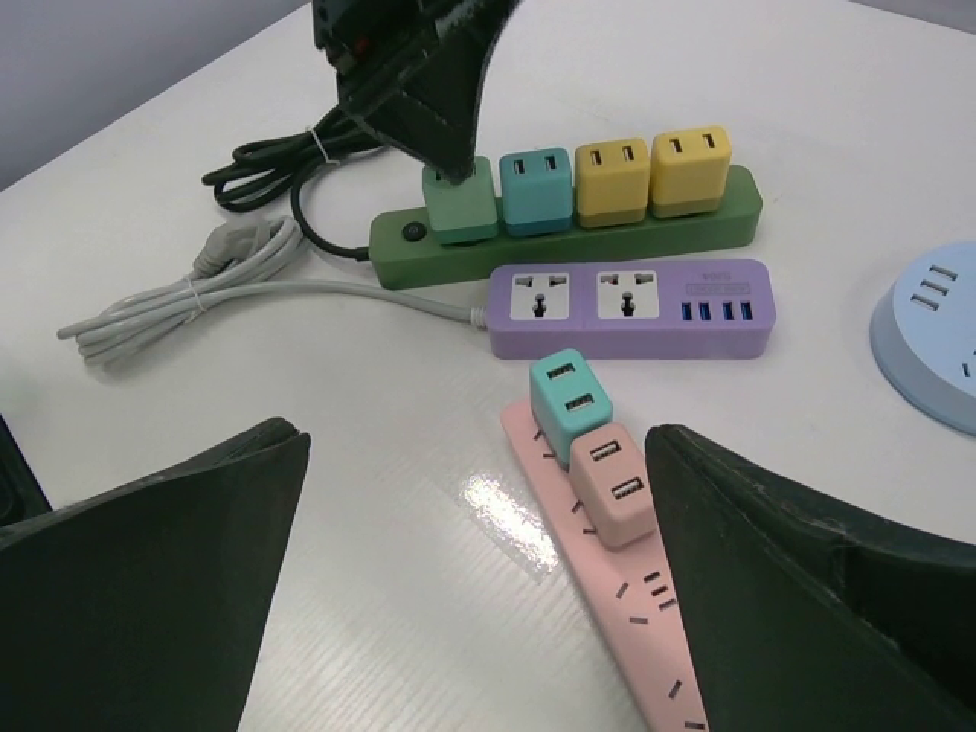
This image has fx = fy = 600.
Relative to the pink strip @ x=641, y=642, is the camera's pointing error a rightward one?
Answer:
No.
If the gripper slid straight sideways into the pink plug @ x=613, y=482, which side of the pink plug @ x=613, y=482, as the camera sees it, would not take the hit, left or right?
Answer:
Right.
Pushing a blind up over this picture from the bottom, which disappears first: the pink strip @ x=641, y=642 or the pink plug @ x=613, y=482?
Answer:
The pink strip.
